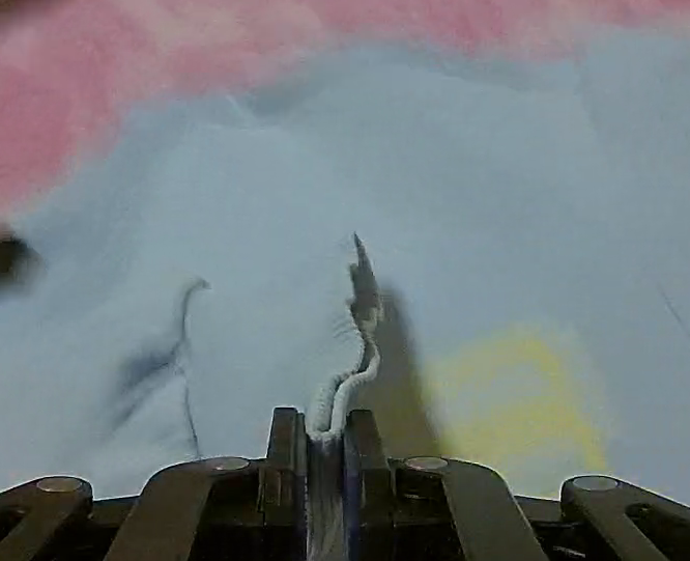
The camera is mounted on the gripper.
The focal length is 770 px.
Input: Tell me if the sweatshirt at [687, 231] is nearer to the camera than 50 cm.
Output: yes
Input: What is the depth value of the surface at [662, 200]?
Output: 20.6 cm
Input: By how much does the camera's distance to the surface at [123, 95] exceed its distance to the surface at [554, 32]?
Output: 6.6 cm
